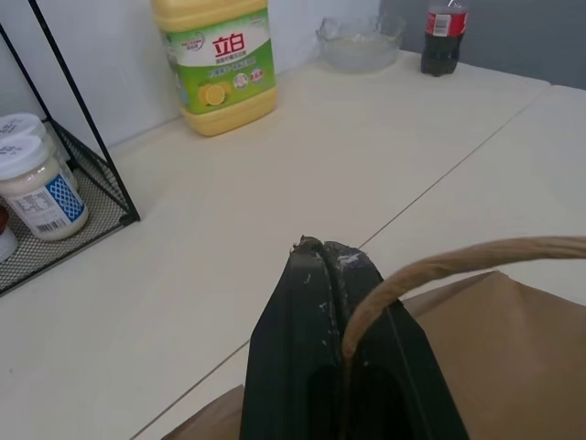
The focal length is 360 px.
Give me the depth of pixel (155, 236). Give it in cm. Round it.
Roughly 38 cm
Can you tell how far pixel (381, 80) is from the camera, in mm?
Roughly 612 mm
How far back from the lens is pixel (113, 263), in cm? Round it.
Roughly 35 cm
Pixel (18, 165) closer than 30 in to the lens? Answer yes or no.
Yes
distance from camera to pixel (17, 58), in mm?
Roughly 399 mm
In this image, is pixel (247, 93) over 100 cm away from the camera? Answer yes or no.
No
